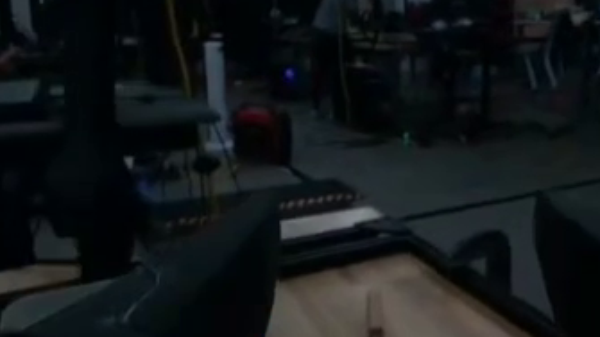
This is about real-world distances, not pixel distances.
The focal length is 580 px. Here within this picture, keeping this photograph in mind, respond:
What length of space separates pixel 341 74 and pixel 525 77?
1645 millimetres

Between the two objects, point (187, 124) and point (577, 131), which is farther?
point (577, 131)

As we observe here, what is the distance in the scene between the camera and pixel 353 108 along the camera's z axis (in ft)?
16.844

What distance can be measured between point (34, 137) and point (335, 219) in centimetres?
46.7

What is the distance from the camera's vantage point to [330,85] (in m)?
5.369

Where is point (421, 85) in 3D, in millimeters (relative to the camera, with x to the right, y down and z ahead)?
(1061, -722, 4946)

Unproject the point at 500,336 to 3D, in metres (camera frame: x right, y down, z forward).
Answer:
(0.197, 0.163, 0.568)

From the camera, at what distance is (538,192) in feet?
11.602

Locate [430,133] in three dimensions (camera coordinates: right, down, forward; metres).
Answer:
(1.124, -0.299, 4.907)

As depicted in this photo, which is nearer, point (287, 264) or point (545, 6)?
point (287, 264)

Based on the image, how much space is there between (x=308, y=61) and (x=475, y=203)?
2.651 meters

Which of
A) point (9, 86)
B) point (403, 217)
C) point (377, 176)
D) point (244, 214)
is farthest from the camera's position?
point (377, 176)

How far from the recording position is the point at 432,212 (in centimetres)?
330.2

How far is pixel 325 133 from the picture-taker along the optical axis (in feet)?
16.926

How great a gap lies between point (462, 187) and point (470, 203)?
0.266 m

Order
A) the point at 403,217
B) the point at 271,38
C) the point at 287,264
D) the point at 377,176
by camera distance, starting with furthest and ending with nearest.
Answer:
the point at 271,38
the point at 377,176
the point at 403,217
the point at 287,264

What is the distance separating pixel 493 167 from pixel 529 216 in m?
0.957

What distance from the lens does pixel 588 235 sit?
0.276 ft

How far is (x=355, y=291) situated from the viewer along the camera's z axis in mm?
676

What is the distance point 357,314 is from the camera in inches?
24.70

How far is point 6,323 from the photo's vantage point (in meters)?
0.490

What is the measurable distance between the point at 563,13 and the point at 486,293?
4955 millimetres

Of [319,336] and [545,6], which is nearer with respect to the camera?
[319,336]
